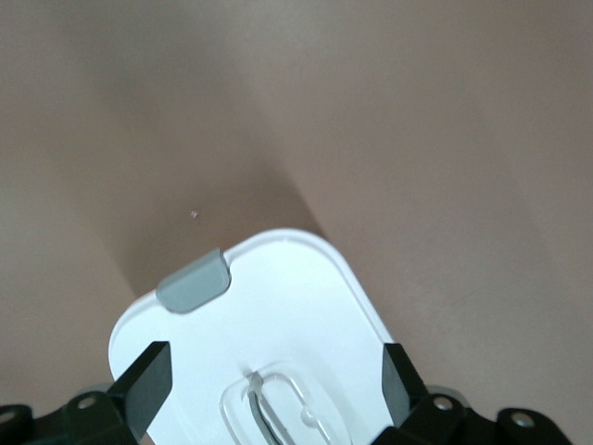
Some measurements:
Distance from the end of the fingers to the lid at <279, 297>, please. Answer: 134mm.
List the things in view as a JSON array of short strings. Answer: ["white plastic lid", "grey tab on lid edge", "grey curved piece in lid recess", "two black gripper fingers", "beige surface", "small pale speck"]
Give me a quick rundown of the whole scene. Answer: A white plastic lid-like piece with rounded corners sits at the bottom of the frame, with a grey tab on its edge and a grey curved piece in a clear or moulded recess. Black gripper fingers come in from both lower corners. The rest is a plain beige surface with soft shadows and one small pale speck.
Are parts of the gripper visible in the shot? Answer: Yes, at both lower corners.
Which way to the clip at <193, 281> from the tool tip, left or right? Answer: Left.
